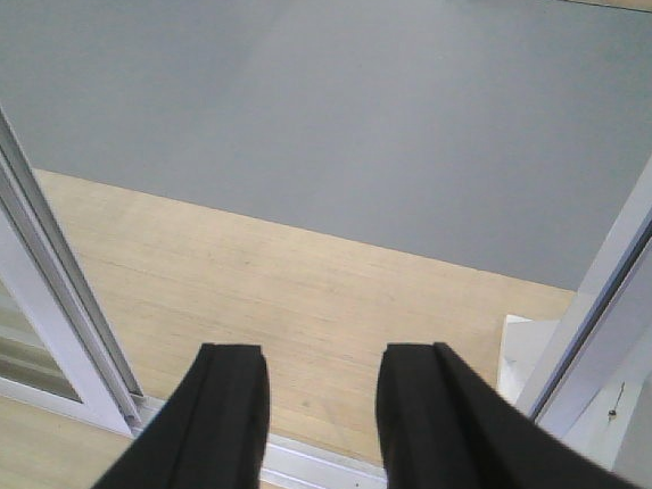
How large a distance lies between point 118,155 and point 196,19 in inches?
33.03

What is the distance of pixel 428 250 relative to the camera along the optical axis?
139.9cm

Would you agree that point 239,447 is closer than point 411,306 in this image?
Yes

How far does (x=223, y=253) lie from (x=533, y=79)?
1265 mm

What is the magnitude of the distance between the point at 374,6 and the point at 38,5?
1347mm

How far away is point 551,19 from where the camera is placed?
2224 millimetres

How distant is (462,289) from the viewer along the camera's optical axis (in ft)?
4.266

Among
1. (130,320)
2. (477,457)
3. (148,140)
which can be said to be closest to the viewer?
(477,457)

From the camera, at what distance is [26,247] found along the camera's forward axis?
67.7 centimetres

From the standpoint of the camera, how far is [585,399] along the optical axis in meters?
0.523

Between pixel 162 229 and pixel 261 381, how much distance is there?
4.459 ft

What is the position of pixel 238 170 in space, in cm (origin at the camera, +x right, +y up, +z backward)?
(-24.6, 21.1, -159.2)

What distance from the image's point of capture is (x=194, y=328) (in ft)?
3.989

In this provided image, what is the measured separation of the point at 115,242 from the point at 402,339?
0.729m

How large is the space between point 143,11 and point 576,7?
1735 millimetres

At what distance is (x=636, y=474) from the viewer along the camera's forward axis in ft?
1.948

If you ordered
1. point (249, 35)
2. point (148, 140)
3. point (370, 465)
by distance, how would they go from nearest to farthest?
point (370, 465), point (148, 140), point (249, 35)

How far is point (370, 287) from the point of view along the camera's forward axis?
129.6cm

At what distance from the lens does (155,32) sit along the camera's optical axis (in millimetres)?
2117

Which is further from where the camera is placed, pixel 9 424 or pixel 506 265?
pixel 506 265

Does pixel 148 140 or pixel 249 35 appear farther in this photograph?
pixel 249 35

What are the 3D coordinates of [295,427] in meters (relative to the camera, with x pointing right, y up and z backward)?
(-0.057, -0.343, -1.068)

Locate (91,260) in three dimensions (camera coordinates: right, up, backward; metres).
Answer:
(-0.557, -0.039, -1.353)
